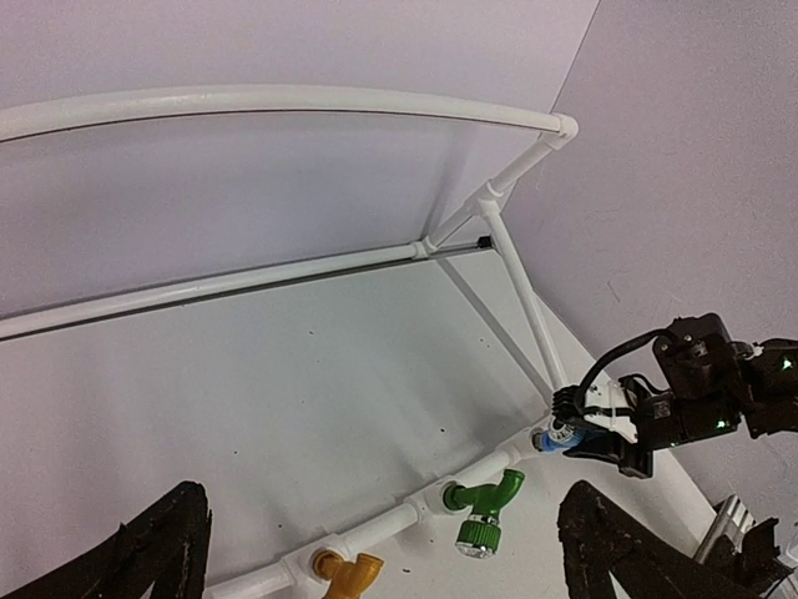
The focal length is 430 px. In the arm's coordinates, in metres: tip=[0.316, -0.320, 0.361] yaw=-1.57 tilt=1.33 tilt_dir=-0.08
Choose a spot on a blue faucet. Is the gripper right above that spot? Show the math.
Blue faucet: pixel (555, 437)
Spot straight below the gripper: below the image
Error right in the image ≈ 0.275 m
Error up in the image ≈ 0.192 m
Image right, in the arm's axes = (cos(yaw), sin(yaw)) = (cos(-1.57), sin(-1.57)) = (0.001, -1.000)
Image up, in the arm's axes = (-sin(yaw), cos(yaw)) = (1.000, 0.001)
Move = error right * image right + error up * image up = 0.275 * (0.001, -1.000) + 0.192 * (1.000, 0.001) = (0.192, -0.275) m
Goal = tip + move = (0.316, -0.320) + (0.192, -0.275) = (0.508, -0.595) m
Distance to move = sqrt(0.192^2 + (-0.275)^2) = 0.335 m
Lined up (within 0.02 m)? 0.335 >= 0.02, so no
